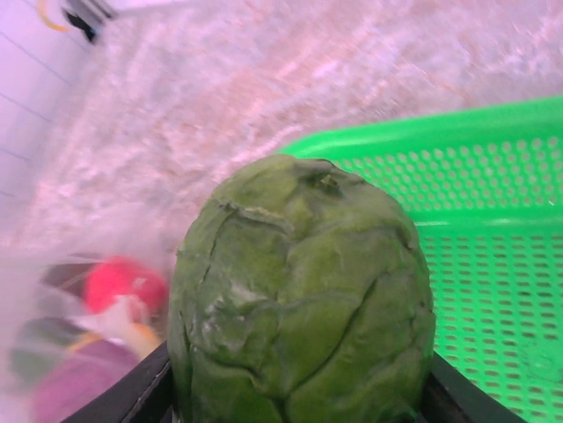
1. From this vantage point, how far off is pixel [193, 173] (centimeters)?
41.1 cm
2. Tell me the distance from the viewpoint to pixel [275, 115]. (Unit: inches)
15.3 in
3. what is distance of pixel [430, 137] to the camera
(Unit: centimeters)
19.9 cm
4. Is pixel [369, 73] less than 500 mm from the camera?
yes
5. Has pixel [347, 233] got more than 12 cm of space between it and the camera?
no
